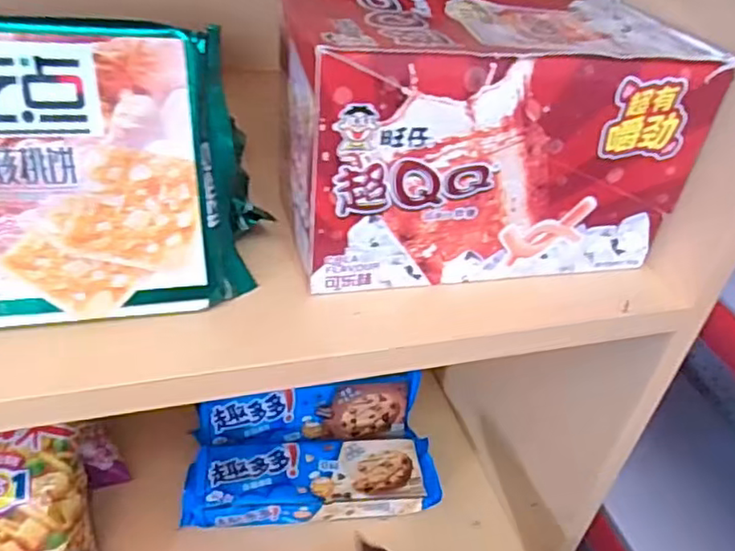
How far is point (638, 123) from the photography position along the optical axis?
30.7 centimetres

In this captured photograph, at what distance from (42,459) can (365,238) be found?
33.0cm

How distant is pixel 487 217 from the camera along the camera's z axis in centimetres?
31.9

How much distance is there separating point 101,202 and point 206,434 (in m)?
0.385

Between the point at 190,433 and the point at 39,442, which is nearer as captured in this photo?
the point at 39,442

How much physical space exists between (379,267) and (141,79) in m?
0.138

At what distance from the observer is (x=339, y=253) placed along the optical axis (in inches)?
12.22

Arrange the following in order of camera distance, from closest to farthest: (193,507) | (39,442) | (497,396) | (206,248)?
(206,248)
(39,442)
(193,507)
(497,396)

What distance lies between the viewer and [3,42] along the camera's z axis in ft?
0.812

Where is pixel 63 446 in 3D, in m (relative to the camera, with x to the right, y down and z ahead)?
(-0.233, 0.133, 0.477)

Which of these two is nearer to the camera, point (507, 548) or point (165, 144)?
point (165, 144)

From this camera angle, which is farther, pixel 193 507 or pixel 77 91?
pixel 193 507

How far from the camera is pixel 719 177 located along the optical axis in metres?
0.322

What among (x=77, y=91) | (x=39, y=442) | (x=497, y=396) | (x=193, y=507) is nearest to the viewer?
(x=77, y=91)

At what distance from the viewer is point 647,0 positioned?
14.25 inches

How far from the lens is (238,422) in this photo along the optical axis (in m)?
0.606

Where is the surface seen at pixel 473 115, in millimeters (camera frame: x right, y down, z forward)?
(48, -71, 282)

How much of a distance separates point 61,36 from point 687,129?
290mm

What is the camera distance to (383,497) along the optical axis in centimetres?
54.5

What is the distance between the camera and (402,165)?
0.289 metres

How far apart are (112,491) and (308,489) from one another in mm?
180

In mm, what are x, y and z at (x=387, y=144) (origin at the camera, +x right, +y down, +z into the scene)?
(9, -57, 282)

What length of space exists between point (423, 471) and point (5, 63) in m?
0.461
